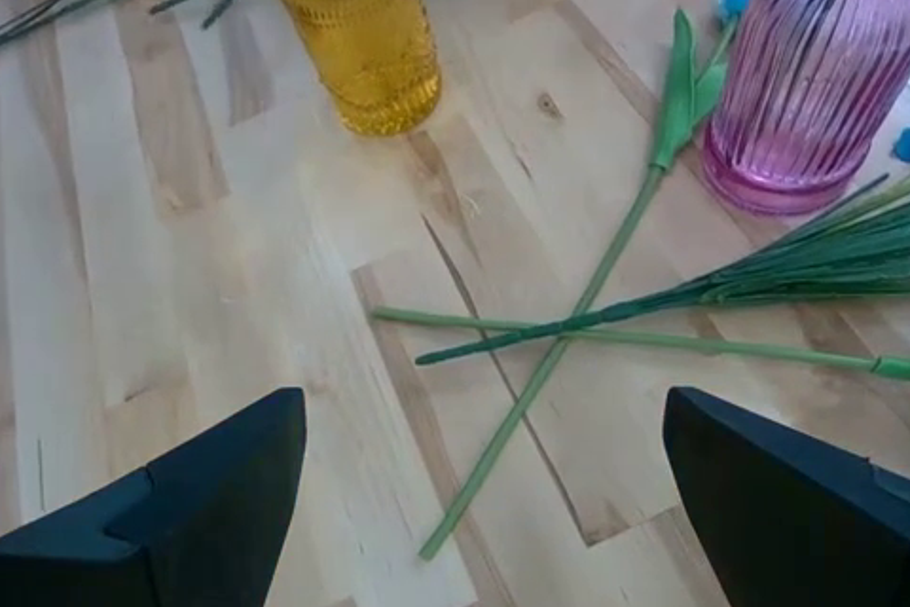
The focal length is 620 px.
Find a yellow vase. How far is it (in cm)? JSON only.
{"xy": [359, 16], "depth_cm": 27.0}
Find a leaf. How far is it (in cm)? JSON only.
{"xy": [675, 124], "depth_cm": 28.6}
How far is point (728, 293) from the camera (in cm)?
24.4
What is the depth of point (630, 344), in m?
0.255
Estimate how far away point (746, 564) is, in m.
0.084
